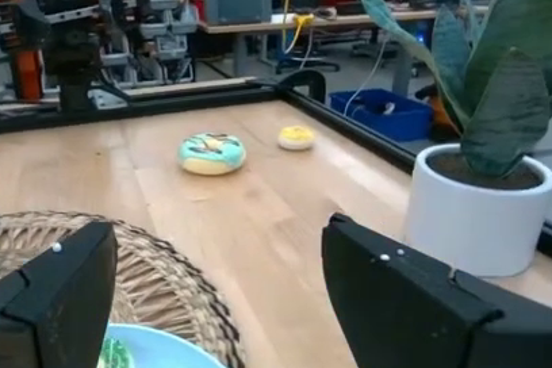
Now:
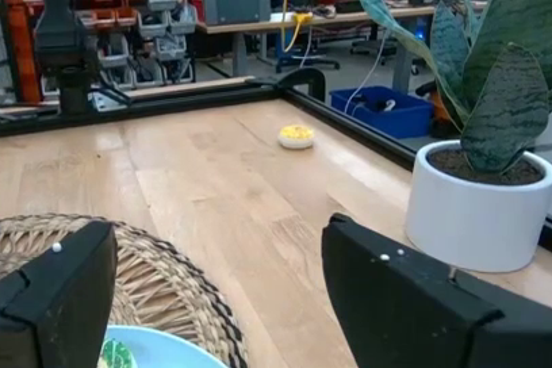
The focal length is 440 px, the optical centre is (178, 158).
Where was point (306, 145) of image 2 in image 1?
[305, 146]
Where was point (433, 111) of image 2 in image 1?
[432, 115]
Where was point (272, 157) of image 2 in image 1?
[272, 158]
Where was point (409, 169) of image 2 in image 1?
[408, 172]
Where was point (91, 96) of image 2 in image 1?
[91, 94]
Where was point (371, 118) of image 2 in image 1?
[371, 120]
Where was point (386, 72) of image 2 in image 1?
[386, 75]
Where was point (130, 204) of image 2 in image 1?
[129, 203]
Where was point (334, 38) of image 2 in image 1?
[335, 40]
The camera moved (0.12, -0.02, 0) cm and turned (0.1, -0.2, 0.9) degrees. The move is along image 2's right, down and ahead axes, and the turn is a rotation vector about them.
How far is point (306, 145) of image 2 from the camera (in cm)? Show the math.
In image 1: (305, 146)
Lens distortion: small
With the camera's turn undone = (305, 146) rotated by (-0.1, 0.2, -0.9) degrees = (306, 145)
Parallax in x = 306 − 306 = 0 px, too small to triangulate
Estimated depth ≈ 57.7 cm
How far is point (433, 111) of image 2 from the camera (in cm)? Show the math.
In image 1: (432, 115)
Lens distortion: small
With the camera's turn undone = (432, 115) rotated by (-0.1, 0.2, -0.9) degrees = (433, 112)
Parallax in y = 112 − 111 = 1 px, too small to triangulate
Estimated depth ≈ 273.4 cm
